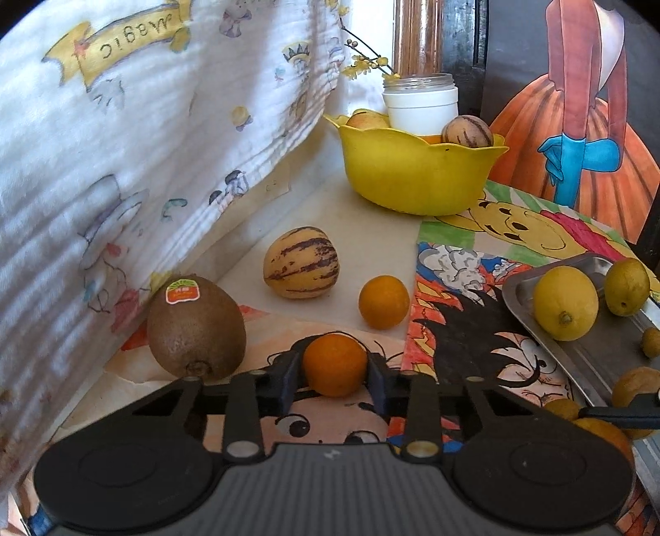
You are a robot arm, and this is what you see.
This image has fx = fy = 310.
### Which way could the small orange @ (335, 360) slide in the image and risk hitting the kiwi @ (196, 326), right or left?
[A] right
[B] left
[B]

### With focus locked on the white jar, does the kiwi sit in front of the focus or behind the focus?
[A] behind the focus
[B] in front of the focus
[B]

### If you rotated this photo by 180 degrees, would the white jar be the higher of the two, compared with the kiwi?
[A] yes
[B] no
[B]

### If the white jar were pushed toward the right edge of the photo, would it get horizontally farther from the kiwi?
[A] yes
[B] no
[A]

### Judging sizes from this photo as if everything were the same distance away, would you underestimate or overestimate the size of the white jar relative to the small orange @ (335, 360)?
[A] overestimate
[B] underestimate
[B]

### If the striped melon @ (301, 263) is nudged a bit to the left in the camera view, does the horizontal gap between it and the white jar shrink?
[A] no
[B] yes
[A]

